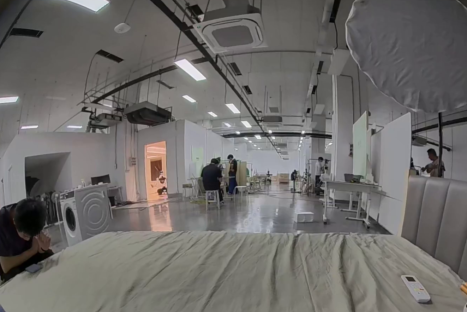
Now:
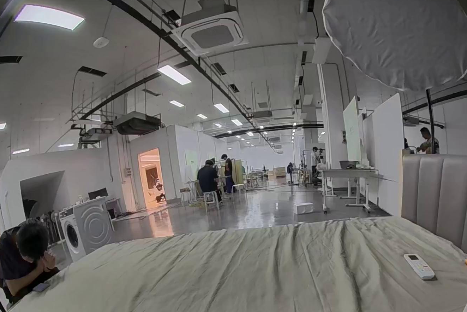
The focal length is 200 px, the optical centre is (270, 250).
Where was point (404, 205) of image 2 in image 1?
[405, 225]
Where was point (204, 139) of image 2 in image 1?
[212, 137]
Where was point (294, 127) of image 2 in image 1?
[302, 135]
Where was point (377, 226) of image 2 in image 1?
[377, 244]
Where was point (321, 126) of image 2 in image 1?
[329, 136]
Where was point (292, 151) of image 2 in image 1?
[297, 159]
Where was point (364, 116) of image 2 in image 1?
[373, 132]
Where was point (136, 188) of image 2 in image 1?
[138, 178]
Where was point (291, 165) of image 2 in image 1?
[295, 172]
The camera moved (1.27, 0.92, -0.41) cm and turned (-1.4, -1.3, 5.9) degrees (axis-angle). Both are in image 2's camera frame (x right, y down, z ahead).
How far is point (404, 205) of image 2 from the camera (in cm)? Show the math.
In image 1: (405, 225)
Lens distortion: too large to triangulate
Estimated depth ~ 90.8 cm
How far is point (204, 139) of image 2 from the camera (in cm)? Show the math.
In image 1: (212, 137)
Lens distortion: too large to triangulate
Estimated depth ~ 684.1 cm
